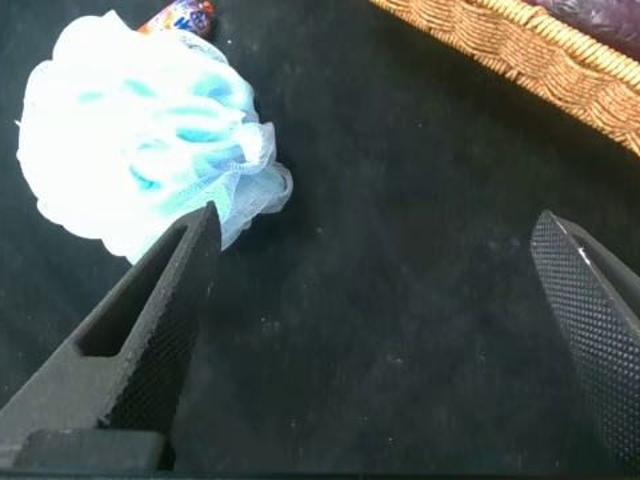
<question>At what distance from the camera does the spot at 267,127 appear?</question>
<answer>Approx. 24.8 cm</answer>
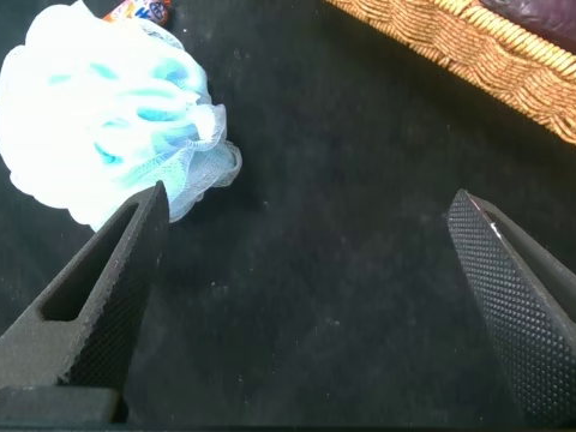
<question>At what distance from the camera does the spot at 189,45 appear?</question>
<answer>Approx. 30.9 cm</answer>
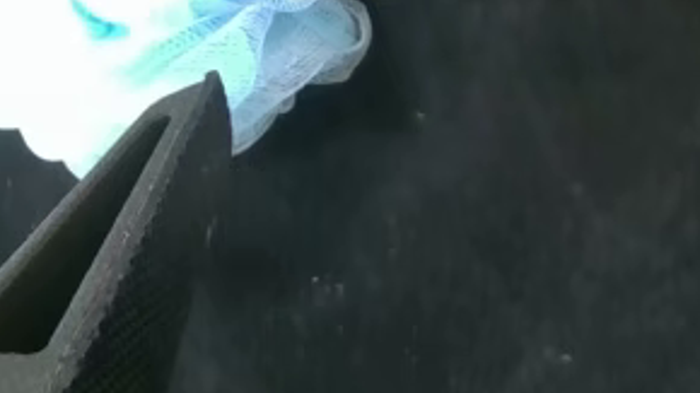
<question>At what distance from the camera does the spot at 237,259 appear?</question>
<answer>Approx. 30.7 cm</answer>
